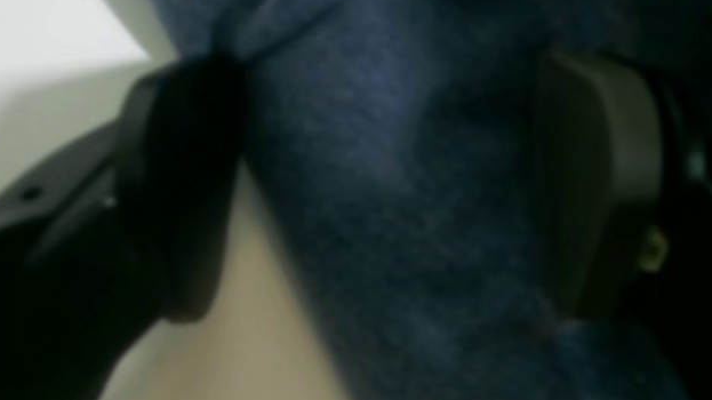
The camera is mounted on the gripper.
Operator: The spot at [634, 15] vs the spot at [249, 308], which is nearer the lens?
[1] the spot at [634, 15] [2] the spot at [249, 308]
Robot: [1]
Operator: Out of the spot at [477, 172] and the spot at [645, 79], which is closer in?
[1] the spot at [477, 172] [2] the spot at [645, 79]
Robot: [2]
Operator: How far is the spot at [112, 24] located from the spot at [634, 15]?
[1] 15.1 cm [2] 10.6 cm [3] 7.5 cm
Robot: [2]
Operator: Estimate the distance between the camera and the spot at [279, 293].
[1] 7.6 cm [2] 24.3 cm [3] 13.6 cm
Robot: [3]
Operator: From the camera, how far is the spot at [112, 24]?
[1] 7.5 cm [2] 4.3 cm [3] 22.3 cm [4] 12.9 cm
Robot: [4]
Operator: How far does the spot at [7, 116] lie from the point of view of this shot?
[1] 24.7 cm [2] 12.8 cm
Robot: [2]
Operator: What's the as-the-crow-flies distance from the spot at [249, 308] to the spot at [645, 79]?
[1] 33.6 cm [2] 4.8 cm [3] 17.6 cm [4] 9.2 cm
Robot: [4]
